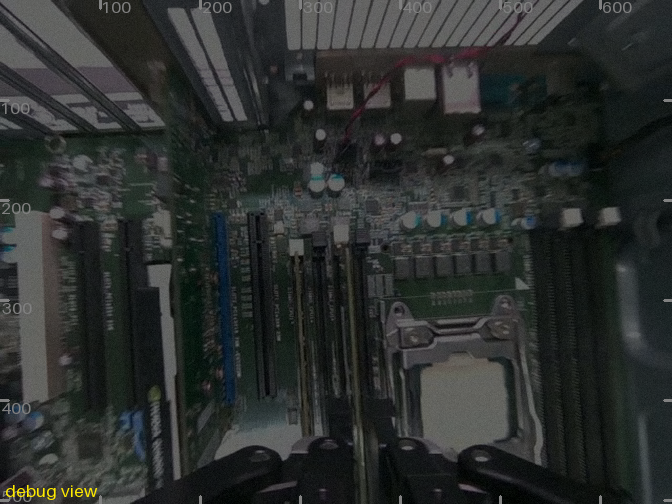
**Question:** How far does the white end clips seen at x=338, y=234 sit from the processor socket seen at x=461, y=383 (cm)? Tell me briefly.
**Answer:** Roughly 9.6 cm.

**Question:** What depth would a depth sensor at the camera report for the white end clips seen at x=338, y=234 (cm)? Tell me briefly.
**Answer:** Somewhere near 19.2 cm.

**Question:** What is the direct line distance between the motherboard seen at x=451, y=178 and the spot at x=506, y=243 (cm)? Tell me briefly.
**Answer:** ~4.4 cm

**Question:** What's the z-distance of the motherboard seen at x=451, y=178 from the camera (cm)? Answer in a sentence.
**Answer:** The camera is 21.6 cm from the motherboard seen at x=451, y=178.

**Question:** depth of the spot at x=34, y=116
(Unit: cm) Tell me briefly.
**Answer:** Somewhere near 17.7 cm.

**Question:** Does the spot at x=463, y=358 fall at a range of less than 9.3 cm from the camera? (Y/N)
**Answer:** N

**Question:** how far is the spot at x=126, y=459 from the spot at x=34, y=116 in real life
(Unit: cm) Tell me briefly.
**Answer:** Around 16.3 cm.

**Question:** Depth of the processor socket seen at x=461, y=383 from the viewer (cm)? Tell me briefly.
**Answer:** Depth: 20.5 cm.

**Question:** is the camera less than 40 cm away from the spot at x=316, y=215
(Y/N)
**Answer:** Y

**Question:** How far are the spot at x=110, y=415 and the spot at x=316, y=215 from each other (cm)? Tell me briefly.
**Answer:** Best guess: 14.0 cm.

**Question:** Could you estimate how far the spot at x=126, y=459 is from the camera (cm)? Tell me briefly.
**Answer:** Somewhere near 19.9 cm.

